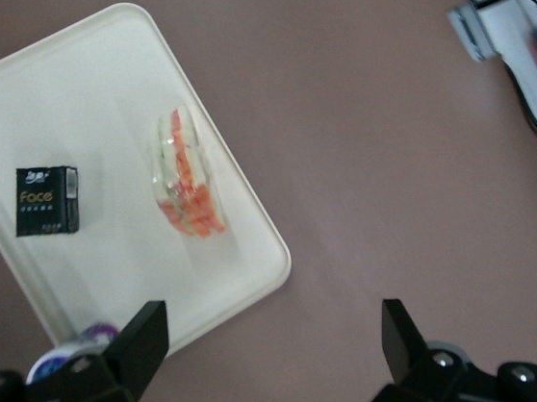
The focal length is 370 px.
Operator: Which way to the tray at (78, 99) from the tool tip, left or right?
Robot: left
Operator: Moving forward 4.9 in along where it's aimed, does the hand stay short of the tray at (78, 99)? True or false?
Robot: true
